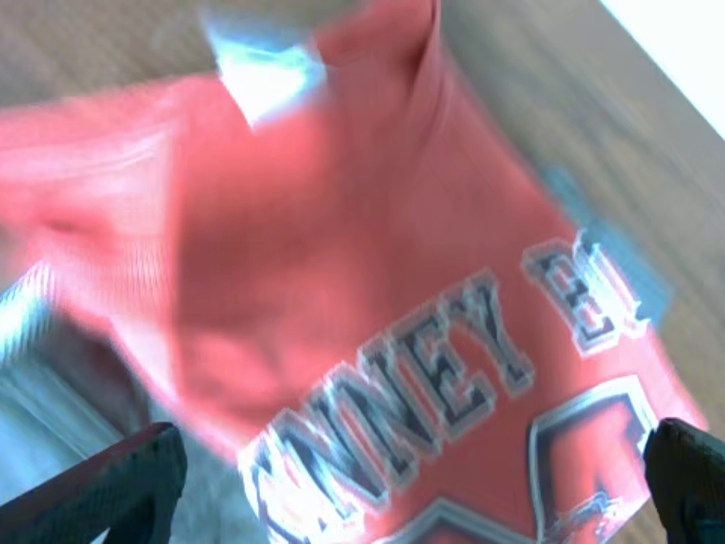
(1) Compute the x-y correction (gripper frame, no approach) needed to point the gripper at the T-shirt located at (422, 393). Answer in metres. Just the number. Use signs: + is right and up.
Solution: (0.003, -0.048)
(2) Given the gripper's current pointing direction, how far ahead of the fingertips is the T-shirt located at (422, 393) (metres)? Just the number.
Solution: 0.073
